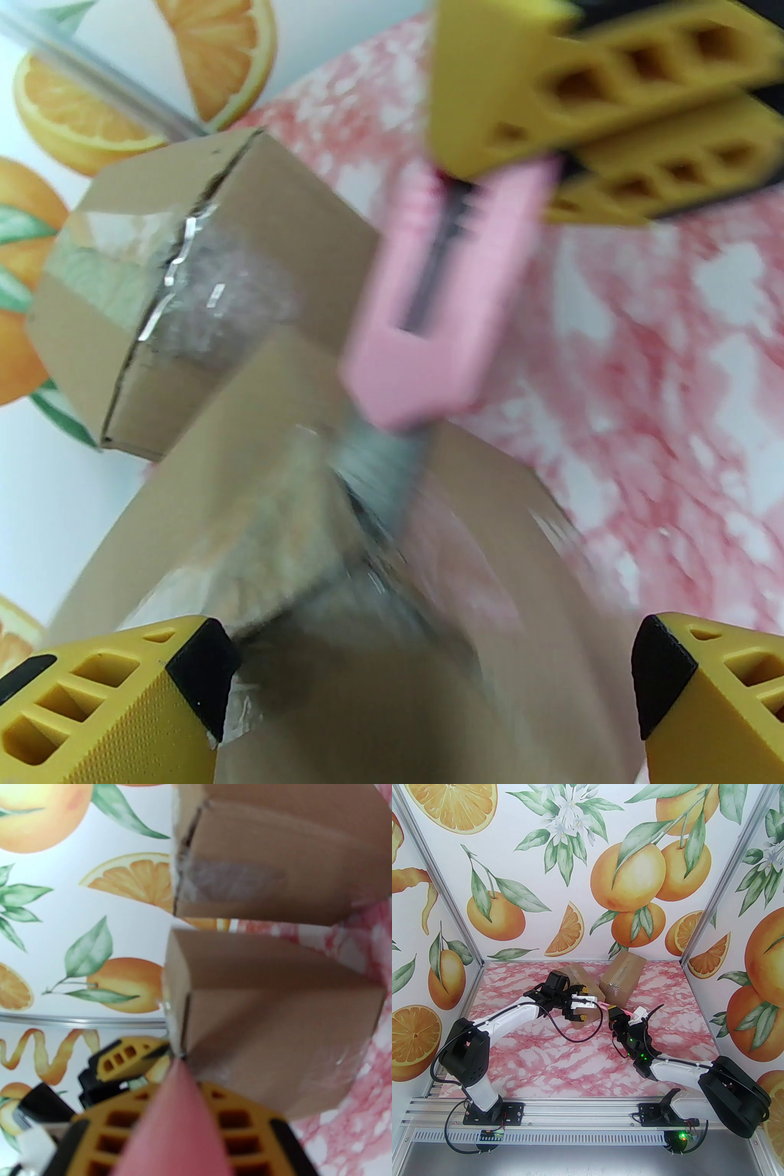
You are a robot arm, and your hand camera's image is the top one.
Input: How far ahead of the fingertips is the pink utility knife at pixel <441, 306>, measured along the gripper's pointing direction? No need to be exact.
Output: 2 centimeters along the approach axis.
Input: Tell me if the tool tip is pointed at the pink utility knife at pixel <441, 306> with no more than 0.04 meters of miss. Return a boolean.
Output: false
